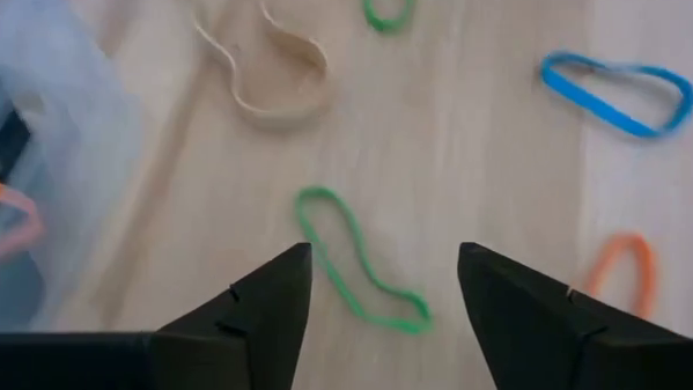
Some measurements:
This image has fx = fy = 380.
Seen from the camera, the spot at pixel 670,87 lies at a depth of 18 cm.
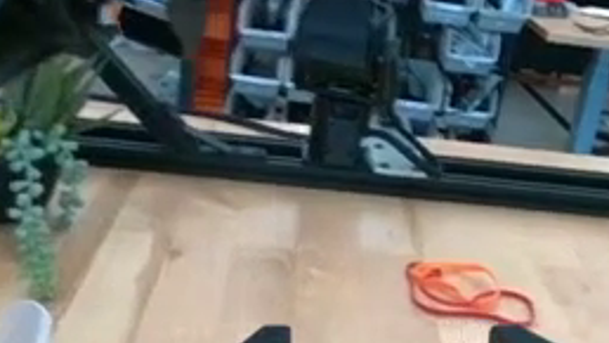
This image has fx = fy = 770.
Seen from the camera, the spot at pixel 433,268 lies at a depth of 56 cm.
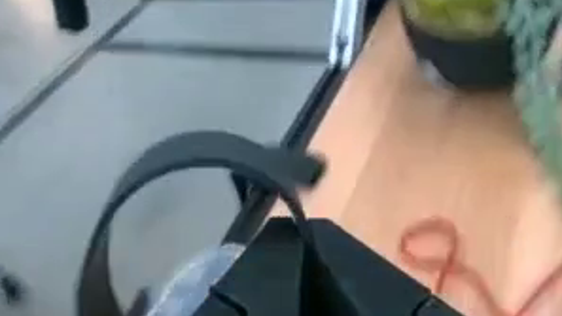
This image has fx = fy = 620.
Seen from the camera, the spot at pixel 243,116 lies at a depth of 179 cm.
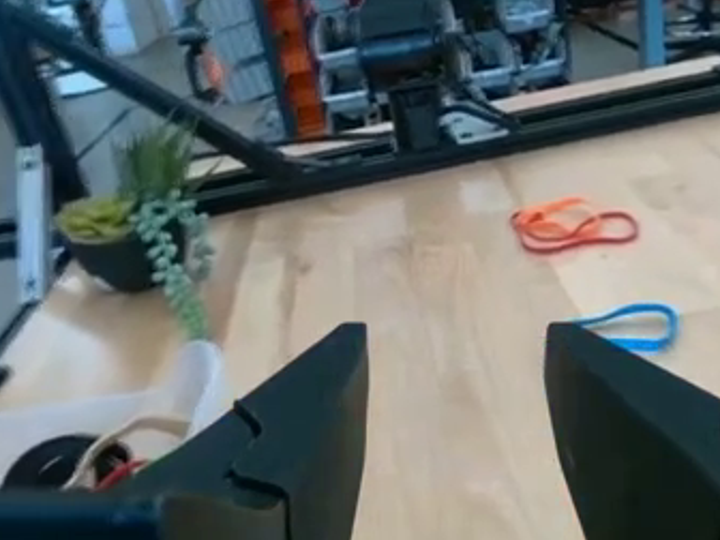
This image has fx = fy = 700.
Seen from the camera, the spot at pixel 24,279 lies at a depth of 62 cm.
